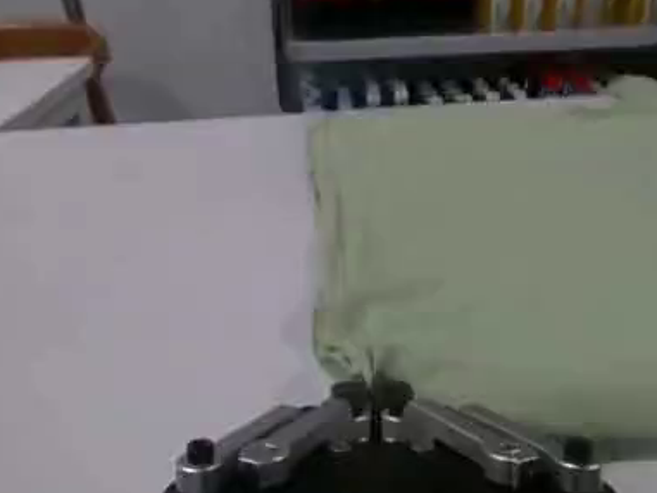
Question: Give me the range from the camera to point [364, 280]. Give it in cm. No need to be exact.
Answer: The depth is 34 centimetres.

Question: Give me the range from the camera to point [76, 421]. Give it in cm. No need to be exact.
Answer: The depth is 26 centimetres.

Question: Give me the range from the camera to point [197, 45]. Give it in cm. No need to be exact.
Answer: The depth is 182 centimetres.

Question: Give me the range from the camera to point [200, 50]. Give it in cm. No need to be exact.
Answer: The depth is 183 centimetres.

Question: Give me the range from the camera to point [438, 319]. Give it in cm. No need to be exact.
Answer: The depth is 31 centimetres.

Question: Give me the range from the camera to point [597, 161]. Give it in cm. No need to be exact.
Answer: The depth is 49 centimetres.

